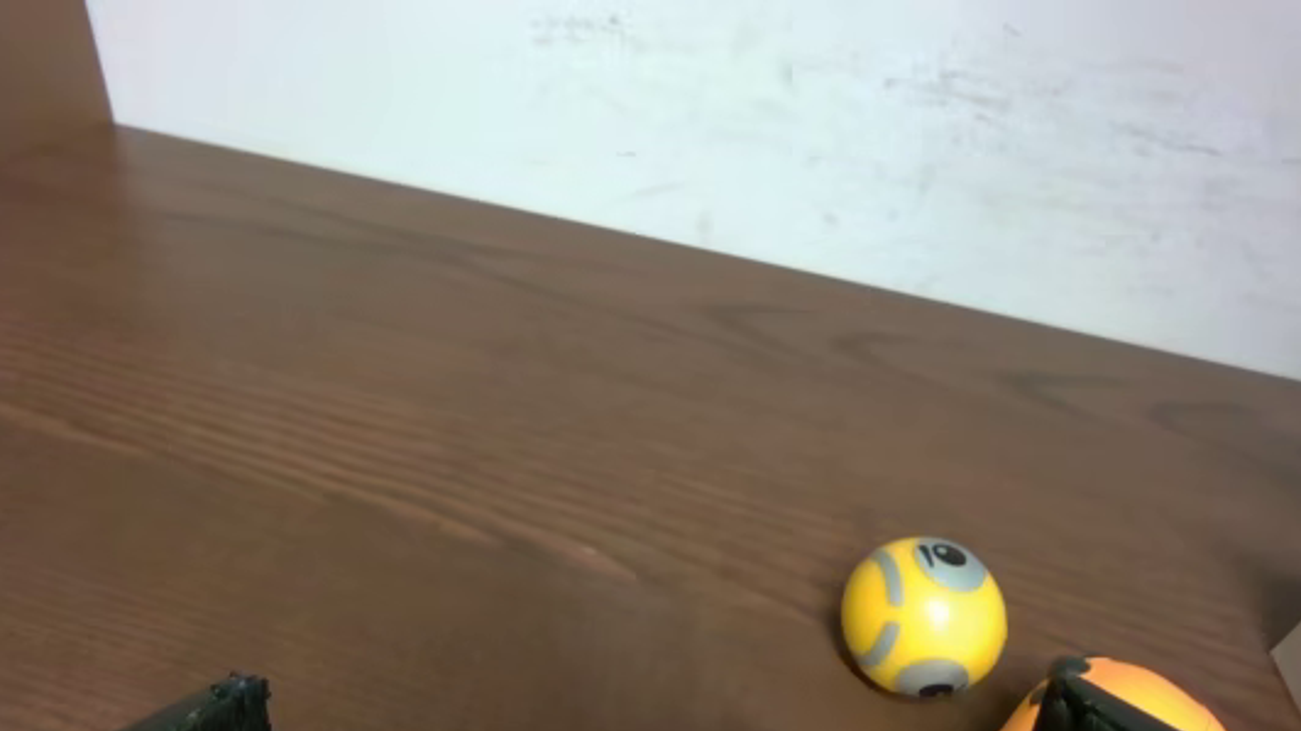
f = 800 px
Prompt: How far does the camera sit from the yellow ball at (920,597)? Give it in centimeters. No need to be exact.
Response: 27 centimeters

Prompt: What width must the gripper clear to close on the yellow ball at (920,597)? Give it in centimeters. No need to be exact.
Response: 6 centimeters

